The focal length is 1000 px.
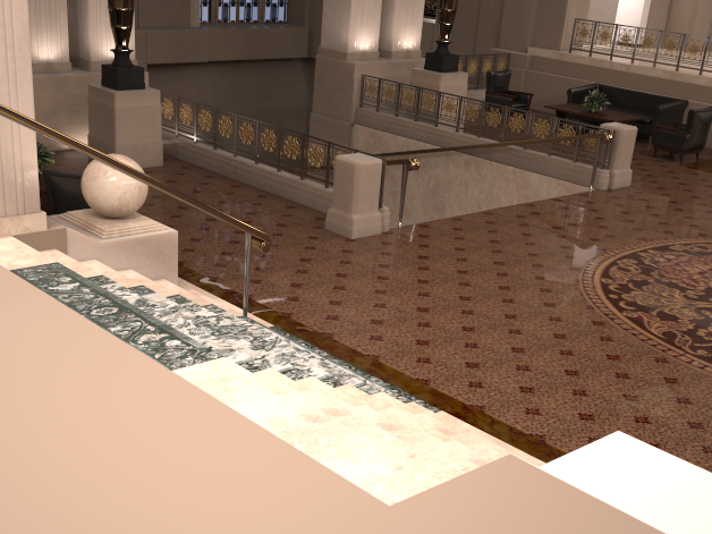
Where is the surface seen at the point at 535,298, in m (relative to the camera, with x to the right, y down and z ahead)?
(1.69, 0.30, 9.46)

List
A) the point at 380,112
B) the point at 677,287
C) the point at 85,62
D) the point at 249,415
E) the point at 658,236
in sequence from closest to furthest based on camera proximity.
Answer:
1. the point at 249,415
2. the point at 677,287
3. the point at 658,236
4. the point at 85,62
5. the point at 380,112

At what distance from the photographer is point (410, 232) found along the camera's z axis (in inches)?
443

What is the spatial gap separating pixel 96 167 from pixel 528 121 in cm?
855

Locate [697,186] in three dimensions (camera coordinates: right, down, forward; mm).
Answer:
(4878, -1120, 14687)

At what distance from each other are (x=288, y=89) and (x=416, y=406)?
793 inches

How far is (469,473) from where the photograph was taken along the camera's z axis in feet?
13.8

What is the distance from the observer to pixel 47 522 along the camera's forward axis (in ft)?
11.8

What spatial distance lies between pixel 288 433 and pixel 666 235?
8612 millimetres

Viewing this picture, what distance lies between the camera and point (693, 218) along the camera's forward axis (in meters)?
12.9

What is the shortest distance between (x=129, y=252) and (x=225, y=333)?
172 centimetres

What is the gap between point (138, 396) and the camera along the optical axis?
4.67 m

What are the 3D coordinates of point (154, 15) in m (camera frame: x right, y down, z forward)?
(-4.31, -5.31, 22.21)

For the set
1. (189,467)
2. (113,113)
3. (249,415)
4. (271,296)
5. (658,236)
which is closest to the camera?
(189,467)

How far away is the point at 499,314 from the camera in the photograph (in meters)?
8.98

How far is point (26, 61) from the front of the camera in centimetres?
668

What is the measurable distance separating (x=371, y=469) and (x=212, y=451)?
69cm

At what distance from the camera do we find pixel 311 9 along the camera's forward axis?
24998 millimetres

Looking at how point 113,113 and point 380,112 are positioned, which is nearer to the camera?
point 113,113

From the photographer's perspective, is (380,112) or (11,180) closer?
(11,180)

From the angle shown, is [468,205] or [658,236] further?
[468,205]

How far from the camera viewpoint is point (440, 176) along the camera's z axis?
16058 millimetres

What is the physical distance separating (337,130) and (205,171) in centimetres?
472
